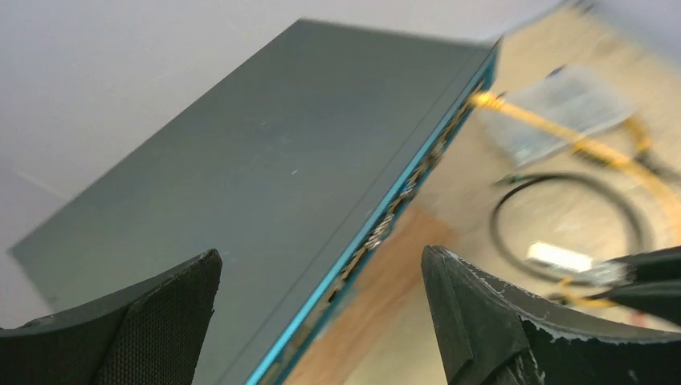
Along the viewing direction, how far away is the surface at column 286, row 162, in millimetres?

320

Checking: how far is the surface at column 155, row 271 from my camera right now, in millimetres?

274

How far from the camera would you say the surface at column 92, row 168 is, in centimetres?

64.8

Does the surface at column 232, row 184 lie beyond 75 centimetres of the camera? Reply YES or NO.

NO.

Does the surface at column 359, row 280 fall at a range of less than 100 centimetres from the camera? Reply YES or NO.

YES.

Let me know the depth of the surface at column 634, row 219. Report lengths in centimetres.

50.6

